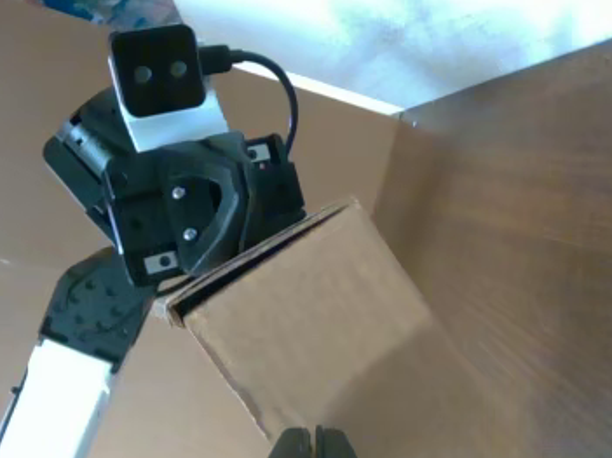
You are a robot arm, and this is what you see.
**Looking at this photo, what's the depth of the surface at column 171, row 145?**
Around 28.3 centimetres.

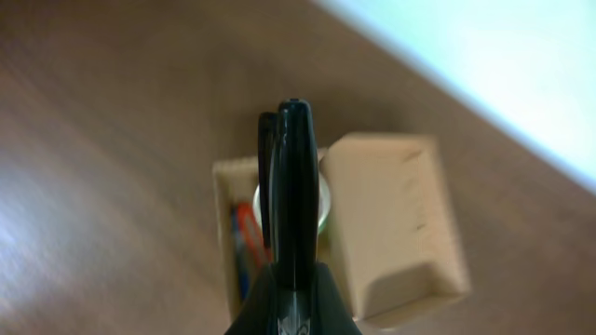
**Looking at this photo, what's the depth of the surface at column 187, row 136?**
Around 47.1 centimetres.

